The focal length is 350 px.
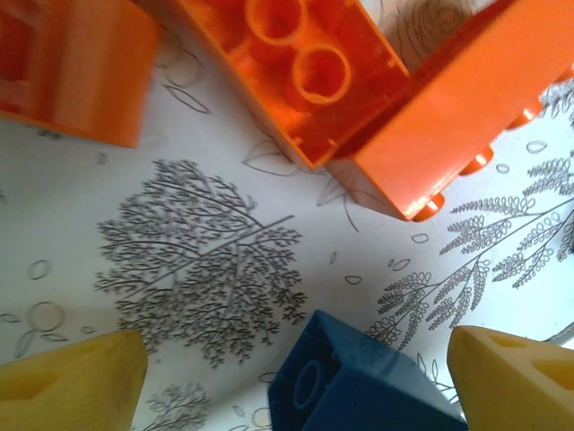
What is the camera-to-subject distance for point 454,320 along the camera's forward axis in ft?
0.379

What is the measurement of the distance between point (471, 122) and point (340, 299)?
0.062 meters

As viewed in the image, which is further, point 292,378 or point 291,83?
point 292,378

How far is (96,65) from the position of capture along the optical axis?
2.93 inches

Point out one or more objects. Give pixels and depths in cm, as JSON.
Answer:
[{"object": "blue brick", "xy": [359, 388], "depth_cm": 7.5}]

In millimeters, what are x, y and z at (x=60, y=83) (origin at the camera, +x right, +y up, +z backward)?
(-48, 28, -72)

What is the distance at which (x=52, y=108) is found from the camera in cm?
7.2

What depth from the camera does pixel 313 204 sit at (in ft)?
0.341

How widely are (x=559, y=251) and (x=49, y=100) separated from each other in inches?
6.01

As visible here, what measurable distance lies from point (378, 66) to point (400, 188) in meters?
0.030

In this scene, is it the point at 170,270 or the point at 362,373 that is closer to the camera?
the point at 362,373

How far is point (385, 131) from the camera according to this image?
72 mm

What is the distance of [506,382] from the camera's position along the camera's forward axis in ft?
0.230

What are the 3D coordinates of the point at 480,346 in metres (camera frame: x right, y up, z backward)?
(0.043, -0.030, -0.079)

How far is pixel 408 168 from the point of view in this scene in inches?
2.93

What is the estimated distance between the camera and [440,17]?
10.1 cm

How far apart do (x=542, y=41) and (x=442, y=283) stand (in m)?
0.071
